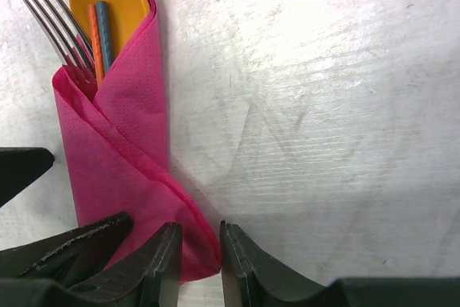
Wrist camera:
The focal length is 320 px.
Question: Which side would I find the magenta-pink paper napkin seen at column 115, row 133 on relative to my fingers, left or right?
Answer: Left

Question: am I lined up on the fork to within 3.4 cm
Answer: No

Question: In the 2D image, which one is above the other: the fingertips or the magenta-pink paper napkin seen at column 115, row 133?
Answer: The magenta-pink paper napkin seen at column 115, row 133

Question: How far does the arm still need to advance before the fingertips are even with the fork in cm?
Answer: About 7.5 cm

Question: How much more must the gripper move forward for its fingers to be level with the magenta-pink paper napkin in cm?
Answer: About 3.6 cm

